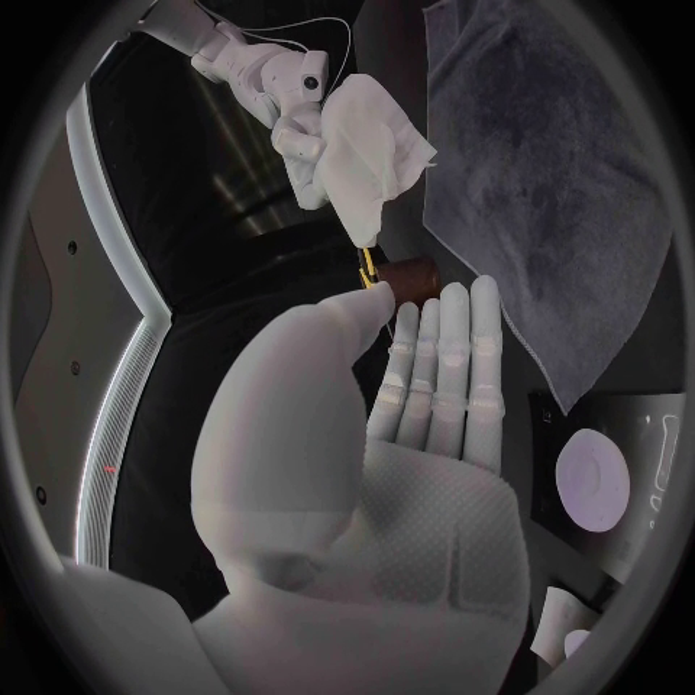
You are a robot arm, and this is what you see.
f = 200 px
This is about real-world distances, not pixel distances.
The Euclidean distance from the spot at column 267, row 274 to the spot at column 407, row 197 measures 1.041 m.
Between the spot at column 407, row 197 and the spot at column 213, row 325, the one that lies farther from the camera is the spot at column 213, row 325.
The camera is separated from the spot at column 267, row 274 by 1.156 m.
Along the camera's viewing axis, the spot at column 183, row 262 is 0.963 m out.
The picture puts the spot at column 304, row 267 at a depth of 1.146 m.
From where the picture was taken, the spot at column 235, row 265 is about 1.080 m away.
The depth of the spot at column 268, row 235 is 1.040 m.
